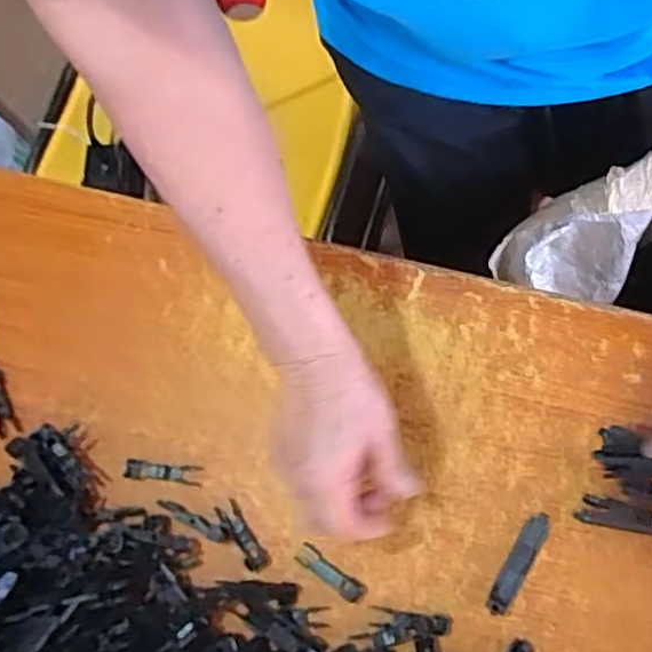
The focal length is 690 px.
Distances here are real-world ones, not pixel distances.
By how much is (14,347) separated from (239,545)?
0.786ft

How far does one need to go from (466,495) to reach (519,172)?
30.7 cm

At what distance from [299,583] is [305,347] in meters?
0.200

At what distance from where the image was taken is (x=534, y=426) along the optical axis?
0.503 m

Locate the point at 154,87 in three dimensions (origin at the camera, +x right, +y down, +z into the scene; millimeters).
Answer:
(-77, -118, 376)

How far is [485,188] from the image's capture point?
24.92 inches

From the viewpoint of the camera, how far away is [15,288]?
635 mm

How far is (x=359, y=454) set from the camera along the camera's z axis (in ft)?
1.409

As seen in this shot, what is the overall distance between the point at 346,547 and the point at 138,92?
1.077ft

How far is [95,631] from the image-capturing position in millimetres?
499

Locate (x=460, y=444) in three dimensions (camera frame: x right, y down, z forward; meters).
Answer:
(0.105, 0.090, 0.515)

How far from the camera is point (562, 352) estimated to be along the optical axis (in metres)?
0.512

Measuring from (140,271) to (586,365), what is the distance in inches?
14.37

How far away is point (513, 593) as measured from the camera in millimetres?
473

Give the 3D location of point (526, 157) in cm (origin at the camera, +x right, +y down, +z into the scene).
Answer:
(19.0, -15.8, 62.1)

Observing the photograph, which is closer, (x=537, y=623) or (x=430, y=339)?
(x=537, y=623)

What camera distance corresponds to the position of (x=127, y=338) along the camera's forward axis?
0.599 metres

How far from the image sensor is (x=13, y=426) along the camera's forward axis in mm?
593

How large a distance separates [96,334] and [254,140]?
0.874ft
